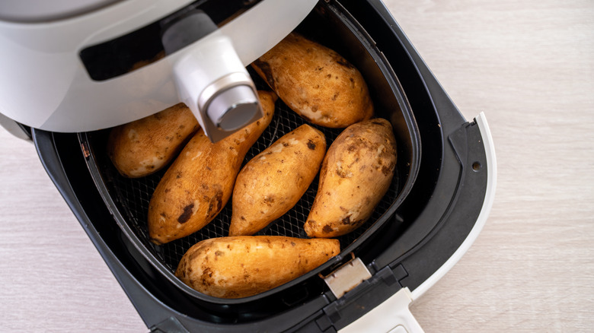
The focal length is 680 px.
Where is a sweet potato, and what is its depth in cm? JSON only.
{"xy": [251, 263], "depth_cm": 47.0}
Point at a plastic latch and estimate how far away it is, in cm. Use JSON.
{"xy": [347, 277], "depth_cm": 45.2}
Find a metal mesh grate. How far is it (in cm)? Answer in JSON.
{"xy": [218, 226], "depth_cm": 52.6}
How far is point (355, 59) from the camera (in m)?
0.526
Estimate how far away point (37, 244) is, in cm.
61.8
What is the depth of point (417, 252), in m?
0.466
